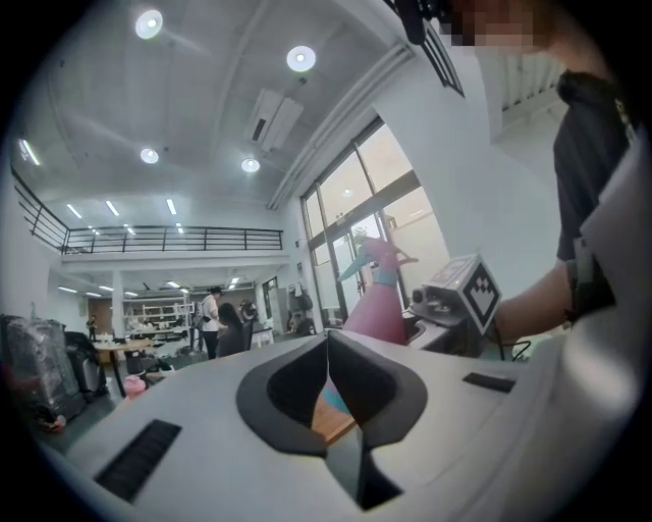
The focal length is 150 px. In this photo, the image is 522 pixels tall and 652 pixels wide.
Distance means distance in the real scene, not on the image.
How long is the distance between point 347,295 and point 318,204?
2.48 meters

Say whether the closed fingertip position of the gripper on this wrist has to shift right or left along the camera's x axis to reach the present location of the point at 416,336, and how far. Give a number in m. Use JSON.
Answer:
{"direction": "right", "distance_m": 0.081}

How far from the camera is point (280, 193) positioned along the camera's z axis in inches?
167.02

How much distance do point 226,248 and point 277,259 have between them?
4.766ft

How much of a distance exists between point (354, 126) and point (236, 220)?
149.59 inches

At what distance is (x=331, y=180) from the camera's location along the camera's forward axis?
142.58 inches

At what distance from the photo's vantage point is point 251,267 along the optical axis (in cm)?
426.0

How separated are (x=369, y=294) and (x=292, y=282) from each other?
14.422ft

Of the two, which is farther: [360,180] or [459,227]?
[360,180]

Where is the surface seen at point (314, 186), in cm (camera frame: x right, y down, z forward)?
(-36.3, -207.4, 409.6)

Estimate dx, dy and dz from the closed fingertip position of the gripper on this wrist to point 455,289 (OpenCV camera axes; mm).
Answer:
(118, -24, 13)

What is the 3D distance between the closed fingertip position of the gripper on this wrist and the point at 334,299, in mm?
3688

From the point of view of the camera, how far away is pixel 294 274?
4.31 m

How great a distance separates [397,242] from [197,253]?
4.39 m

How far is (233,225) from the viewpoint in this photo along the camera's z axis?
152.14 inches

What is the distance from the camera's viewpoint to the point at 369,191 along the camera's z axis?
110.46 inches

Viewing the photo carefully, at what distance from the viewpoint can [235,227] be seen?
3889mm

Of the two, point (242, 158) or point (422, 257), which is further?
point (242, 158)

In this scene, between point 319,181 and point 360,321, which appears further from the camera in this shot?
point 319,181

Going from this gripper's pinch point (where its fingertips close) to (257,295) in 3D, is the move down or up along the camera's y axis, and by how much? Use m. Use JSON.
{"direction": "down", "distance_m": 1.217}

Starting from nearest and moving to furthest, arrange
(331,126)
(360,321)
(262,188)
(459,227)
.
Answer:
(360,321)
(459,227)
(331,126)
(262,188)

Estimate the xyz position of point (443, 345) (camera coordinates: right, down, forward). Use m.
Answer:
(0.111, 0.082, 0.115)

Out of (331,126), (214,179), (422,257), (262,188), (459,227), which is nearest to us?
(459,227)

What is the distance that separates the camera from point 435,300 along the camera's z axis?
0.16m

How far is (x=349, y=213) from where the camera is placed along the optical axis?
3.18m

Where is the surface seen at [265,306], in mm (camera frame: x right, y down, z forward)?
(-2115, 1615, 4940)

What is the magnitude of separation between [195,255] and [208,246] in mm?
447
